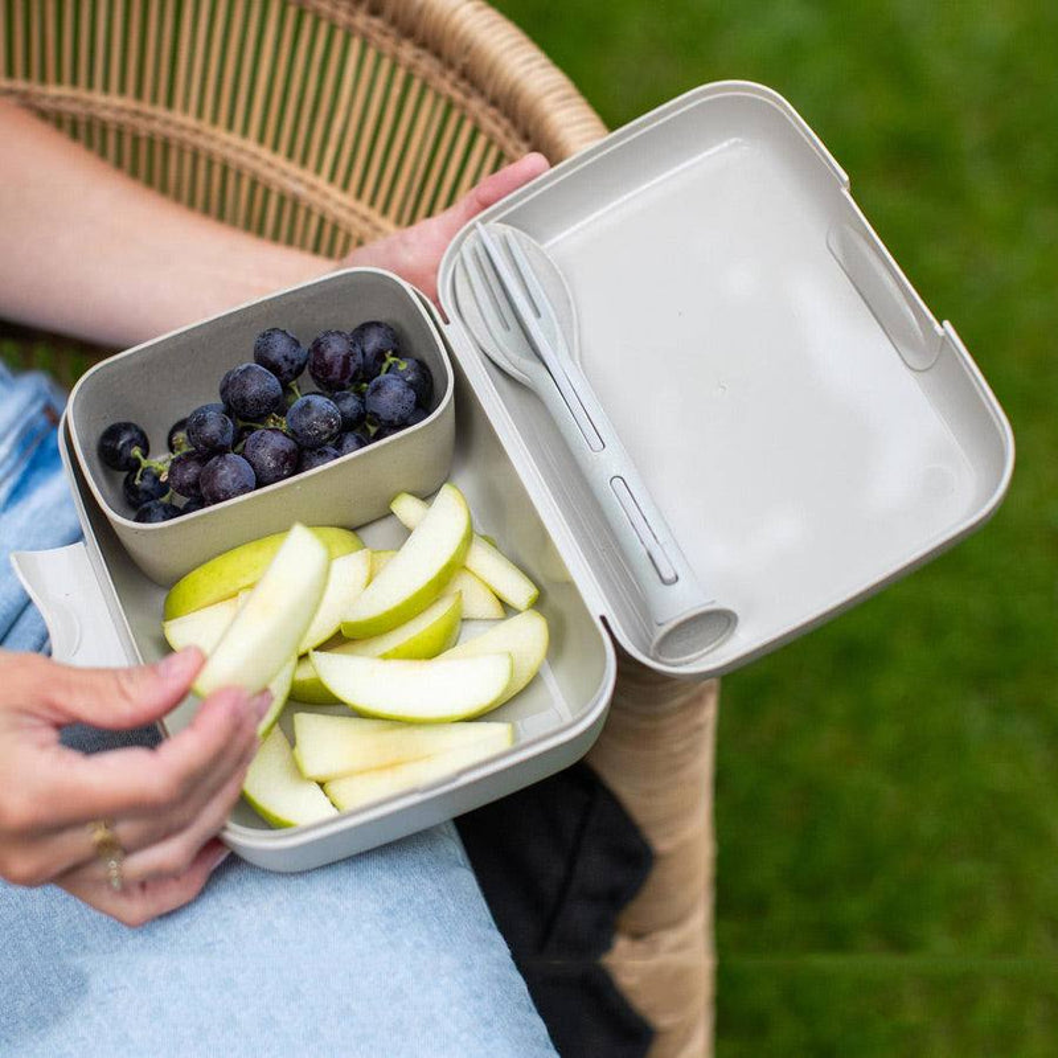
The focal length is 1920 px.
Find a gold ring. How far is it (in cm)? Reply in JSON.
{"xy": [109, 851], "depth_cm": 54.6}
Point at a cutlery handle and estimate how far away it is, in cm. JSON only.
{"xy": [642, 534], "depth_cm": 59.6}
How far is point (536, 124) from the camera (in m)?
0.70
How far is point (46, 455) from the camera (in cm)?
69.3
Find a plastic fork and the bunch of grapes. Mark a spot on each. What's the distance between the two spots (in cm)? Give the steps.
Plastic fork: at (587, 433), depth ≈ 61.1 cm
Bunch of grapes: at (274, 421), depth ≈ 61.7 cm
Difference in the image plane ≈ 10.1 cm
Depth difference = 61.7 − 61.1 = 0.6 cm
Straight-line distance = √(difference in the image plane² + depth difference²) = √(10.1² + 0.6²) = 10.1 cm
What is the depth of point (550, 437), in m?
0.64
